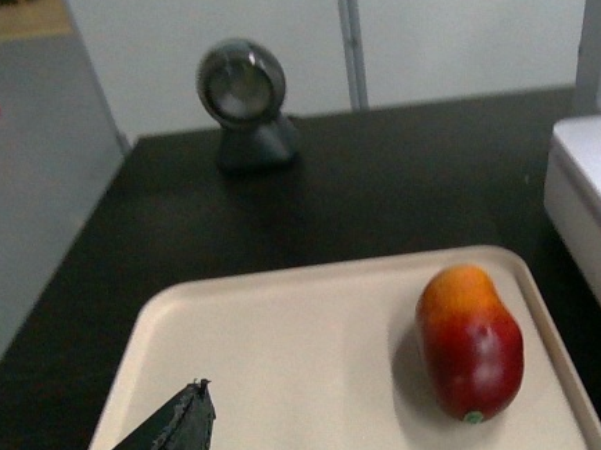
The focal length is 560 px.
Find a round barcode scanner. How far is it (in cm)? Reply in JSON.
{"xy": [240, 78], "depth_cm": 56.9}
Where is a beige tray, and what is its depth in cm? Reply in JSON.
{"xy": [335, 445], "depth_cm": 33.6}
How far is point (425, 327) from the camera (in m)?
0.343
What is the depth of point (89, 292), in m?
0.480
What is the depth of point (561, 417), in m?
0.334
